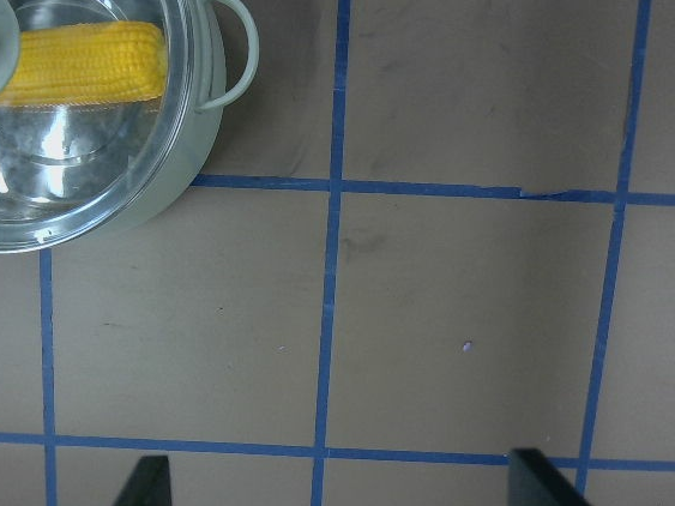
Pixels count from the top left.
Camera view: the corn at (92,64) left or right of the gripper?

Left!

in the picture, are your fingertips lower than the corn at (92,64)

Yes.

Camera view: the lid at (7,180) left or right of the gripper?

Left!

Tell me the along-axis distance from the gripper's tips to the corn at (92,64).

I'd say 21.1cm.

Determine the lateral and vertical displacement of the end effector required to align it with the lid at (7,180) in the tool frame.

Move 21.3cm left and 9.2cm up.

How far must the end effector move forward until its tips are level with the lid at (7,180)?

Something like 23.7cm.

